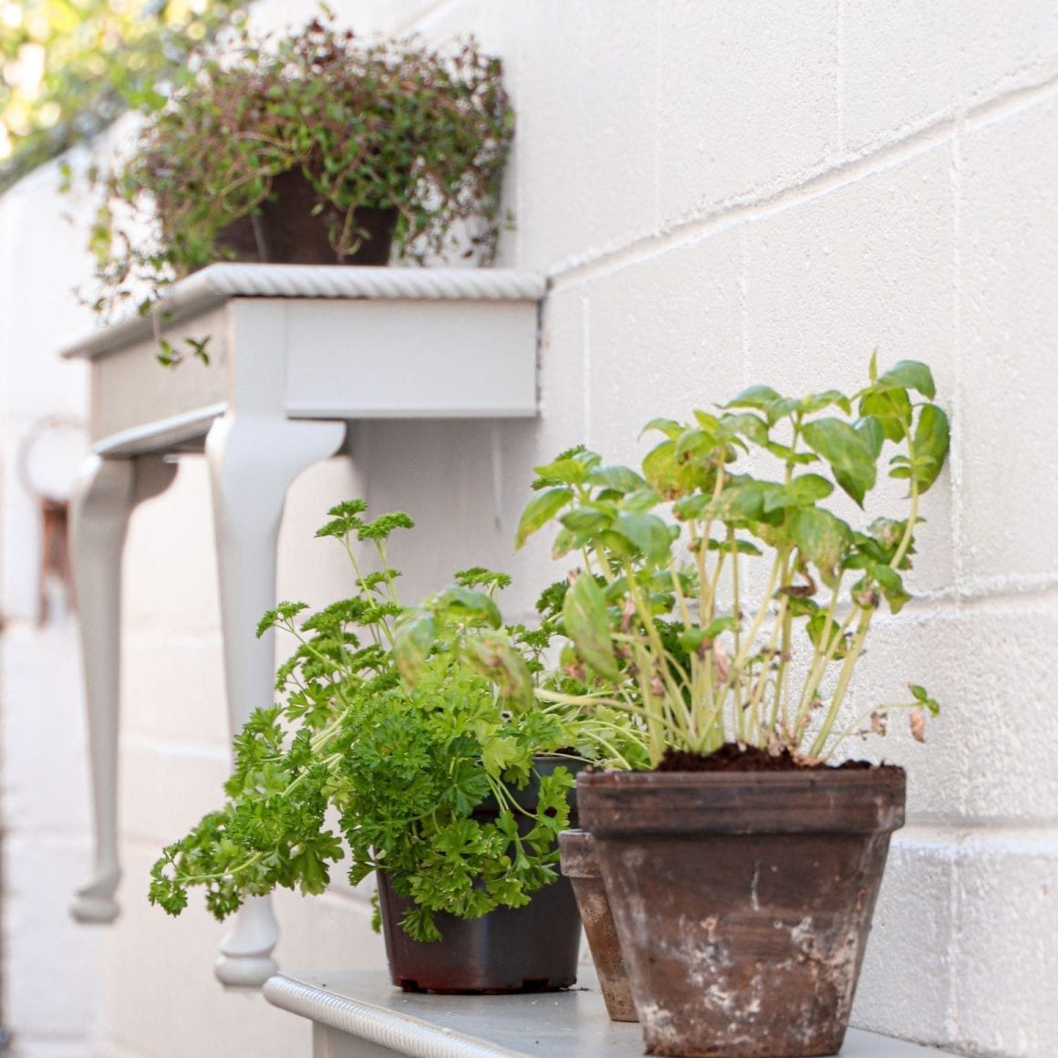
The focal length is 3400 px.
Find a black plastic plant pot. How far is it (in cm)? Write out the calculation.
Location: (487, 946)
Edge pixels: (387, 952), (578, 942)
Apparent size = √((578 - 387)² + (952 - 942)²) = 191 px
True size ≈ 10.0 cm
Distance from the camera = focal length × true size / apparent size = 3400 × 10.0 / 191 = 178.0 cm
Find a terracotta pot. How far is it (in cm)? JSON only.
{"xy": [741, 900], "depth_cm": 149.2}
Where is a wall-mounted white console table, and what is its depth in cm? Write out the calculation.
Location: (254, 448)
Edge pixels: (76, 915), (371, 270)
Apparent size = √((371 - 76)² + (915 - 270)²) = 709 px
True size ≈ 44.1 cm
Distance from the camera = focal length × true size / apparent size = 3400 × 44.1 / 709 = 211.5 cm
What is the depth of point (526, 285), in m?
2.098
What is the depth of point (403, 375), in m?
2.116
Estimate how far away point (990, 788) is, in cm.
156.6
